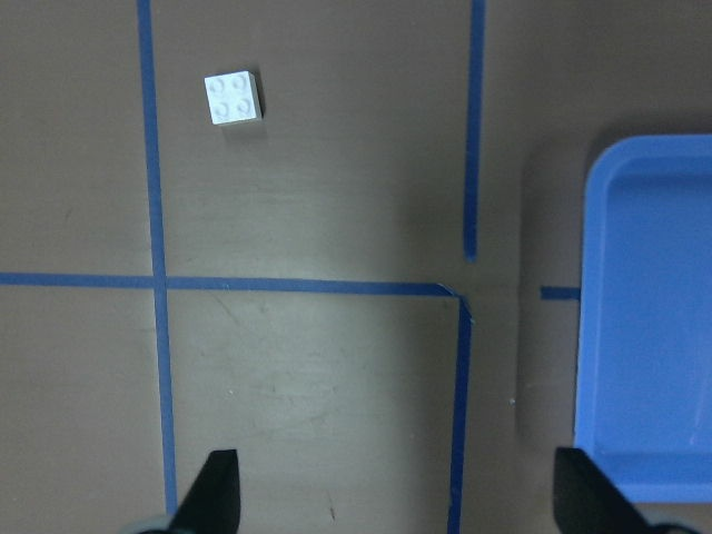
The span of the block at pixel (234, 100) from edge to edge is 0.032 metres.
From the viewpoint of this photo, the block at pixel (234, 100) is 0.317 metres away.
